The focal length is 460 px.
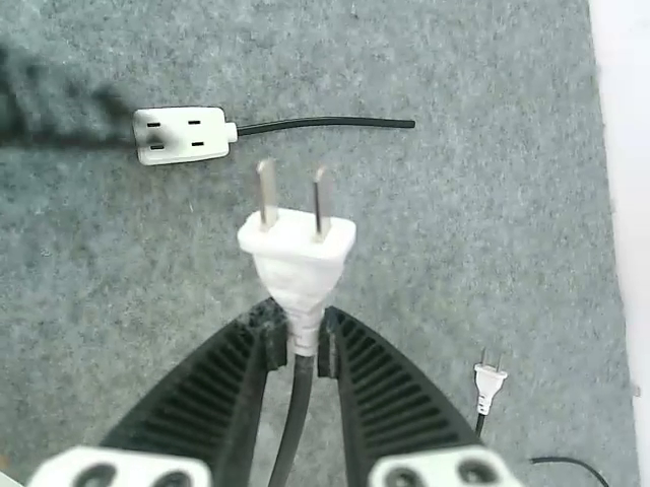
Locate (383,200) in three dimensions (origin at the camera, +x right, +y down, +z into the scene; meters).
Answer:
(0.035, -0.031, 0.329)

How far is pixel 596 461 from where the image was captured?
445 mm

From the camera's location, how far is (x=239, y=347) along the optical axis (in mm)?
108

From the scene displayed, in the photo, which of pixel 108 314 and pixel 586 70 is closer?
pixel 108 314

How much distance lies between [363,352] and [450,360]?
27.9 cm

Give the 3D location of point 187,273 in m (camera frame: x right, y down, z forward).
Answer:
(-0.091, 0.018, 0.282)

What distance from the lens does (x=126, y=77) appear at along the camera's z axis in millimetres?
259

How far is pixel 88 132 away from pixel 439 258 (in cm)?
24.8

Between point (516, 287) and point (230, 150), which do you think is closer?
point (230, 150)

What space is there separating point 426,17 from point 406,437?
31.6 cm

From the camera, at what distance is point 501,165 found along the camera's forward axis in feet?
1.20

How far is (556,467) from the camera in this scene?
424 mm

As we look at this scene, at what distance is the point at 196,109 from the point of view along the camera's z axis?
0.850ft

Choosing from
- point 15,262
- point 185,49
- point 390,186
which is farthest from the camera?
point 390,186

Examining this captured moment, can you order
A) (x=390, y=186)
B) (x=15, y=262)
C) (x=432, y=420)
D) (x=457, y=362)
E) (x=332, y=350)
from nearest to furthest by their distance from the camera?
1. (x=432, y=420)
2. (x=332, y=350)
3. (x=15, y=262)
4. (x=390, y=186)
5. (x=457, y=362)

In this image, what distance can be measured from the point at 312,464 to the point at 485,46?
335mm

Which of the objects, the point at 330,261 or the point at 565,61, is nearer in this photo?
the point at 330,261

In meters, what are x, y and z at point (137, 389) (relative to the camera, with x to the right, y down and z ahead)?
(-0.120, 0.088, 0.278)

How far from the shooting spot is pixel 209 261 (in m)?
0.29

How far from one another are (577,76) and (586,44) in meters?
0.03

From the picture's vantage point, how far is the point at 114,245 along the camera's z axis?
10.45 inches

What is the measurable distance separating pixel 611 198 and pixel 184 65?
0.37m

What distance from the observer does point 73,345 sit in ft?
0.86
